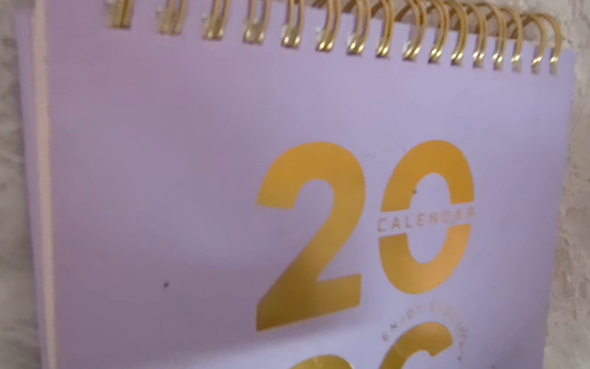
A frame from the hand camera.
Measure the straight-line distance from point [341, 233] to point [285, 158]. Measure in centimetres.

2.2 cm

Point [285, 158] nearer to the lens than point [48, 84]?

no

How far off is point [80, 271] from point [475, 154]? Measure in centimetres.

10.3 cm

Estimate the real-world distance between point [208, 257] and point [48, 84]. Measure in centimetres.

3.9 cm

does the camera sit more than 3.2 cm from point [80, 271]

yes

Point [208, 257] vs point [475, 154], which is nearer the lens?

point [208, 257]

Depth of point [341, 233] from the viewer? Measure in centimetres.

11.0 cm

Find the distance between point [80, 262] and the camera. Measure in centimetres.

7.8 cm

